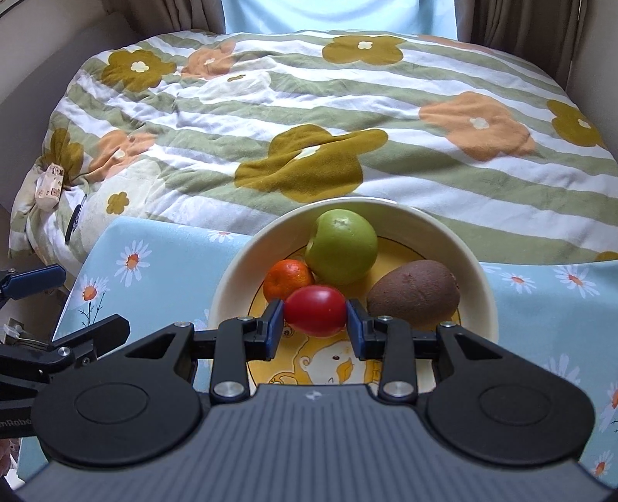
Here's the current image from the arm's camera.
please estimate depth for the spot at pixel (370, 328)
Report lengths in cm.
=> The depth is 10.1 cm.
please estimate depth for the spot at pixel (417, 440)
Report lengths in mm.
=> 40 mm or so.
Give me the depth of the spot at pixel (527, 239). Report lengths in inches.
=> I'd estimate 15.4 in.
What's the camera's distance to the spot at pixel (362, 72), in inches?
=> It's about 27.7 in away.
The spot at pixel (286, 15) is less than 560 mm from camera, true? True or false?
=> False
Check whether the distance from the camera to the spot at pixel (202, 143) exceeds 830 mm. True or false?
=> False
